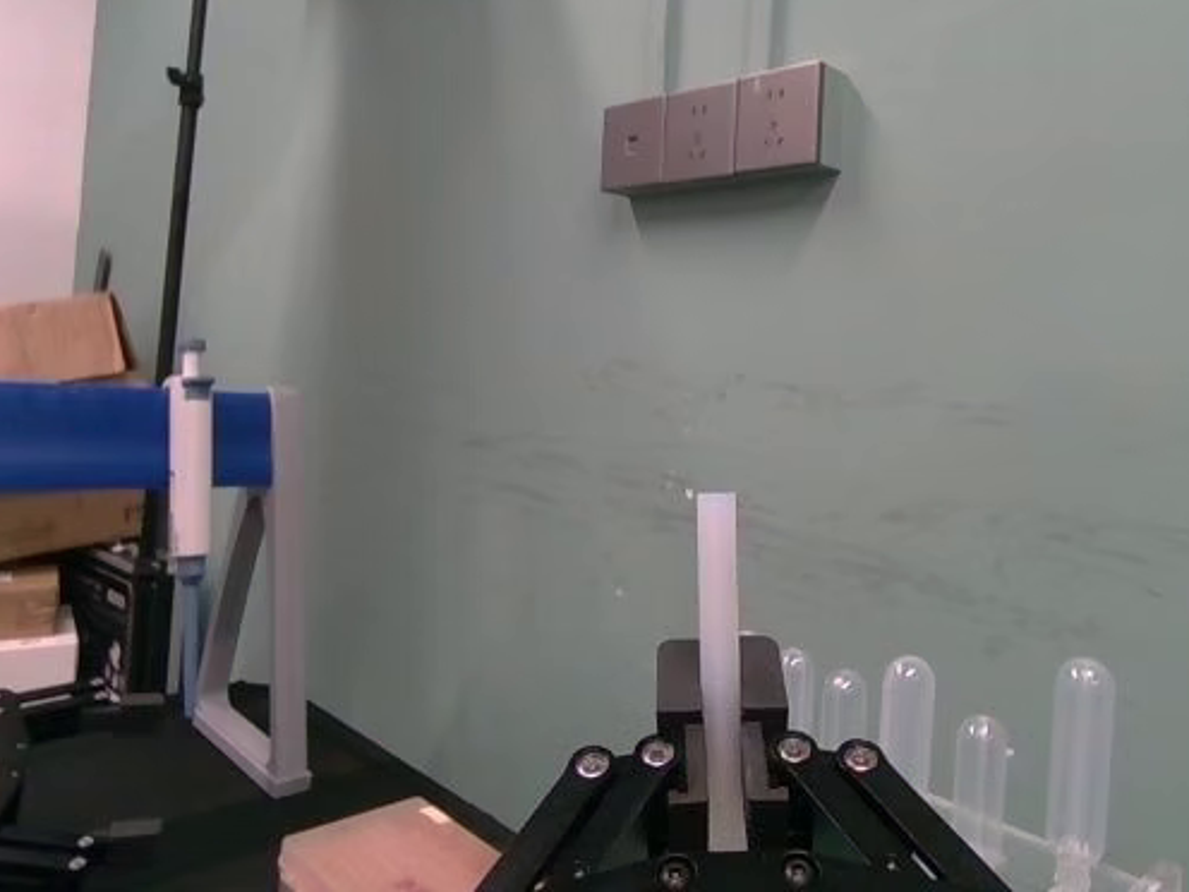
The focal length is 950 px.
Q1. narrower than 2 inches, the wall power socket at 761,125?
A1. no

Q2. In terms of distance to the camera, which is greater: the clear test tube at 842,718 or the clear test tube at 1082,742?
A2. the clear test tube at 842,718

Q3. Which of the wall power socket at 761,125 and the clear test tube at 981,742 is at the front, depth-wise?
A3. the clear test tube

